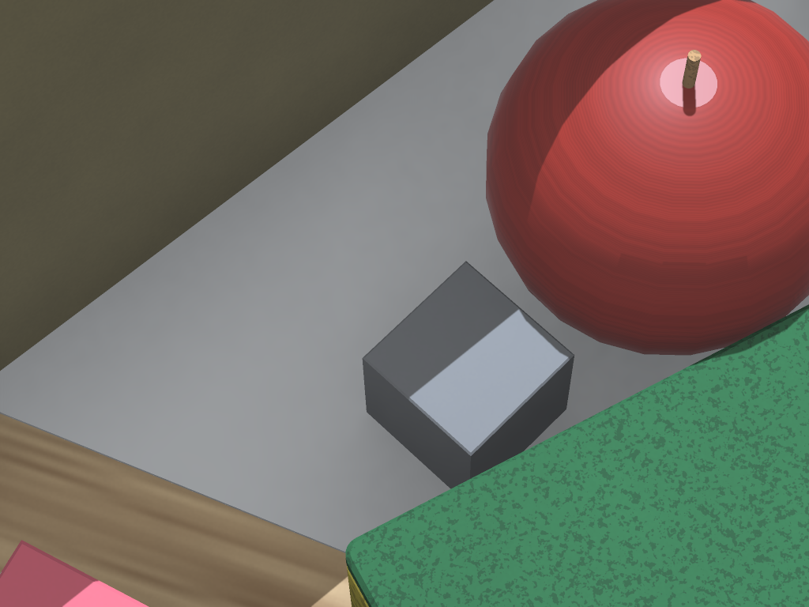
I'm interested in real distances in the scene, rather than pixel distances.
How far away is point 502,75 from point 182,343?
0.099 m

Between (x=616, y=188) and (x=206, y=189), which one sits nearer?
(x=616, y=188)

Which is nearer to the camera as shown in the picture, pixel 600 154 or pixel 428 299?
pixel 600 154

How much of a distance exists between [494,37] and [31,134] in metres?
0.137

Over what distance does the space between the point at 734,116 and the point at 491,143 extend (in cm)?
5.4

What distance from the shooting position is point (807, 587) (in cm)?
40.8

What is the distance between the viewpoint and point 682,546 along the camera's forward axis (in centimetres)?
41.2

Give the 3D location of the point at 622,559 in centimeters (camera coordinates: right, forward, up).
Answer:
(4.2, 41.1, -4.9)

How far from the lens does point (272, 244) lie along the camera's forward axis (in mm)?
481

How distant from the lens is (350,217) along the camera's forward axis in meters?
0.484

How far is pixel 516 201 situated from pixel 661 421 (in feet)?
0.172

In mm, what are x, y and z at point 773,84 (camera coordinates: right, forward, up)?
(72, 417, 43)

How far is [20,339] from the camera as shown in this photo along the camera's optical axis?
1.526ft

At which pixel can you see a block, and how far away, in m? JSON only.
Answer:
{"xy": [467, 378], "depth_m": 0.434}

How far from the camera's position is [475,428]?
1.408ft

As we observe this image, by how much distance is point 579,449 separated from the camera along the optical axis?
42.0cm

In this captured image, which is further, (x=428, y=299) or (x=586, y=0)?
(x=586, y=0)

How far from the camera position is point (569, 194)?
41.8cm
